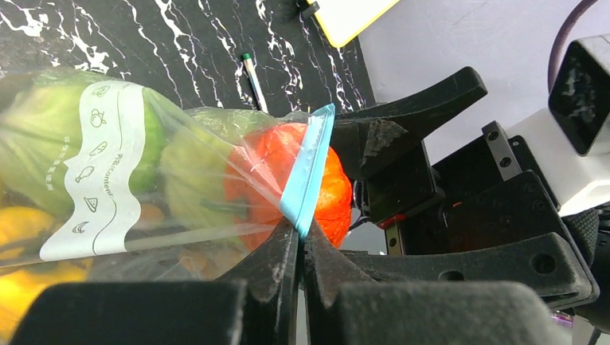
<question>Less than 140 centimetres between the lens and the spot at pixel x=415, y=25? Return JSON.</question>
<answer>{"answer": true}</answer>
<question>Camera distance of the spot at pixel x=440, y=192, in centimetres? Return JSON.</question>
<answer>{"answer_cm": 20.2}</answer>
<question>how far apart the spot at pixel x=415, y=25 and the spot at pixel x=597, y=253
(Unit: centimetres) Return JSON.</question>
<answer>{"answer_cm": 58.1}</answer>
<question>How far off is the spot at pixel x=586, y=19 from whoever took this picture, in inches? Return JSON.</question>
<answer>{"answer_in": 20.6}</answer>
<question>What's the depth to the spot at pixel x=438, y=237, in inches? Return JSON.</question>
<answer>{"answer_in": 7.6}</answer>
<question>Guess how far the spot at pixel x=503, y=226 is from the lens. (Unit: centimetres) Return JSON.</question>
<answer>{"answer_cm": 16.0}</answer>
